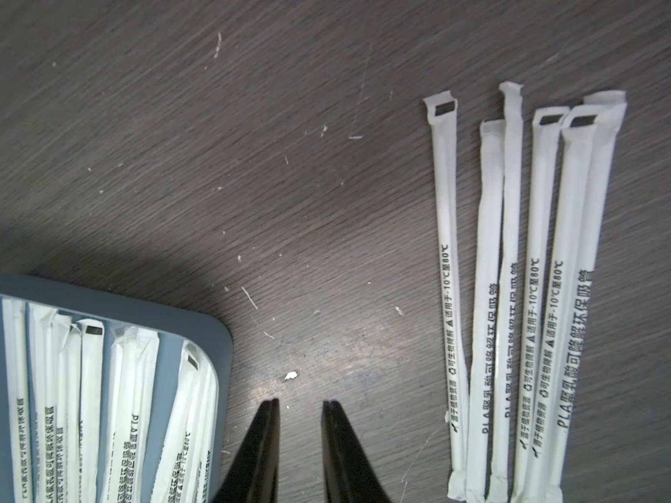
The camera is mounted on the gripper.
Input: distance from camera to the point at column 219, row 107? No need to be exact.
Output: About 0.16 m.
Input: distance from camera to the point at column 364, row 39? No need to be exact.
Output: About 0.15 m.
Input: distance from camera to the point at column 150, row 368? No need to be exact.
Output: About 0.18 m.
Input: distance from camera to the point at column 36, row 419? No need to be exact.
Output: About 0.19 m.
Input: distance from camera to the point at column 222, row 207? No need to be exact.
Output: About 0.17 m.
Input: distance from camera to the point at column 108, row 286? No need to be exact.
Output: About 0.18 m.
